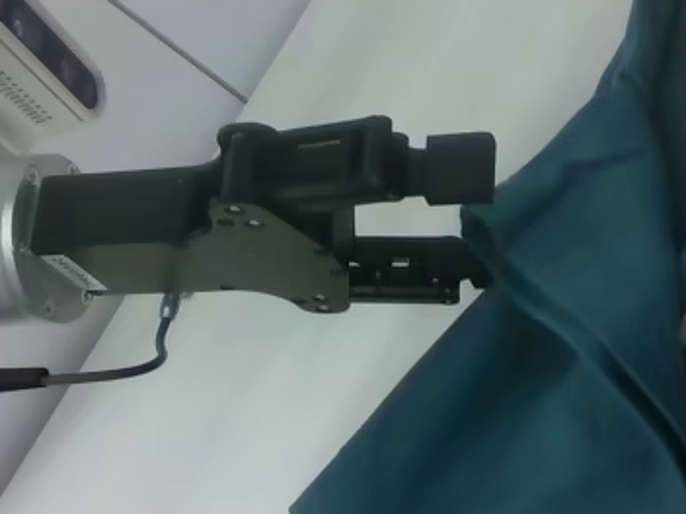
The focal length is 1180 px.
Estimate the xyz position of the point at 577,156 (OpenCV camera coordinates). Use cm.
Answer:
(8.4, -3.6, 42.6)

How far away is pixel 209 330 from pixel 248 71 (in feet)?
0.849

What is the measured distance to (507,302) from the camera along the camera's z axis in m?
0.393

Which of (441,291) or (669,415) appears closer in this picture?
(669,415)

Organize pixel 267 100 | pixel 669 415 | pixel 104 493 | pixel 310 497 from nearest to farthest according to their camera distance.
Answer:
1. pixel 669 415
2. pixel 310 497
3. pixel 104 493
4. pixel 267 100

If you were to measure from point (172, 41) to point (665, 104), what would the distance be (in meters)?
0.484

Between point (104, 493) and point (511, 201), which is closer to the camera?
point (511, 201)

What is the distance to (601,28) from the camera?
498 mm

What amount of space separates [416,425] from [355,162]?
0.107m

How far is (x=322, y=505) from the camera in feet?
1.285

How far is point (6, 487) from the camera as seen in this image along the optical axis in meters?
0.827

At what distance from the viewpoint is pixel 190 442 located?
1.987 feet

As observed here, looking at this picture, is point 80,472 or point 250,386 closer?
point 250,386

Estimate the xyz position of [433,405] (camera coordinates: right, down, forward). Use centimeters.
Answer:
(3.0, 5.0, 39.1)

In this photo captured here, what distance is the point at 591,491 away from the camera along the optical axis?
327 millimetres

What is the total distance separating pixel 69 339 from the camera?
0.835 m

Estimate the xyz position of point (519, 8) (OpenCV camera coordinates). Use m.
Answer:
(0.084, -0.119, 0.571)

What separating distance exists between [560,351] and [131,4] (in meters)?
0.532

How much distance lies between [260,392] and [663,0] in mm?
257

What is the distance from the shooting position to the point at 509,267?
39.5cm

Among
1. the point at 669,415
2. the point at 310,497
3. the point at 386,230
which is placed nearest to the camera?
the point at 669,415

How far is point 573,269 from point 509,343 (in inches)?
1.25

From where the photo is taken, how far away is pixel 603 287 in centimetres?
37.0
